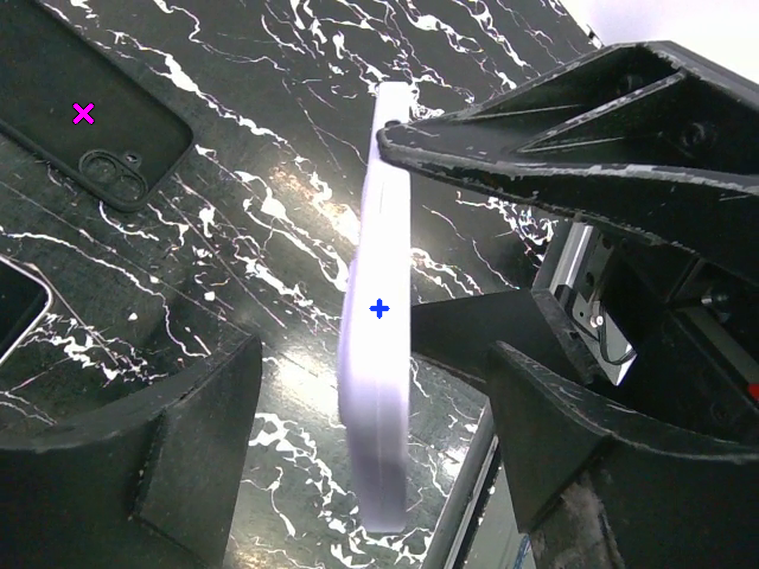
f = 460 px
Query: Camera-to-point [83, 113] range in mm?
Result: about 286 mm
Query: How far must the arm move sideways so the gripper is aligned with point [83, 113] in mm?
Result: left: 186 mm
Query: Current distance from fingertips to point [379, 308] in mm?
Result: about 61 mm
